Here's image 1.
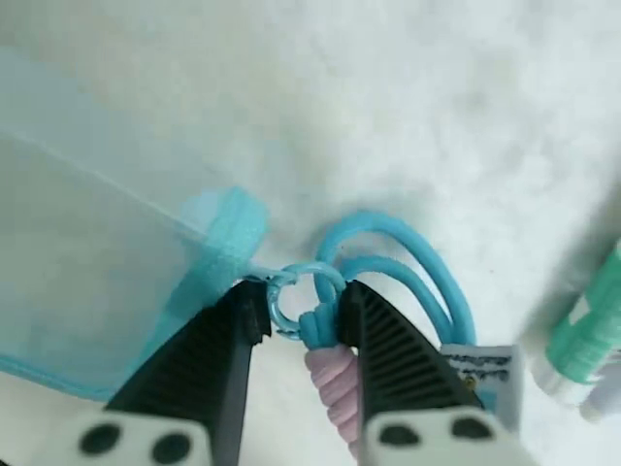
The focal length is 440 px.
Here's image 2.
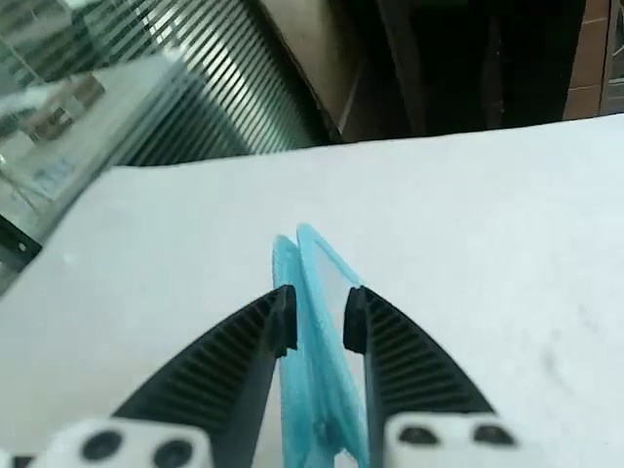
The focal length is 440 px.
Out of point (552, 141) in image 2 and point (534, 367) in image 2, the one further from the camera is point (552, 141) in image 2.
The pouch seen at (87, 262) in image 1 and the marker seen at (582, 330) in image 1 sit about 18.2 cm from each other.
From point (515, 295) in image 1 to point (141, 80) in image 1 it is 15.0 cm.
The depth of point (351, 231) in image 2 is 45.0 cm.
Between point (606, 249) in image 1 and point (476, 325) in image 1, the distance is 5.4 cm.
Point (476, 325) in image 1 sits 17.9 cm from the camera.
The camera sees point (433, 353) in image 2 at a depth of 10.2 cm.
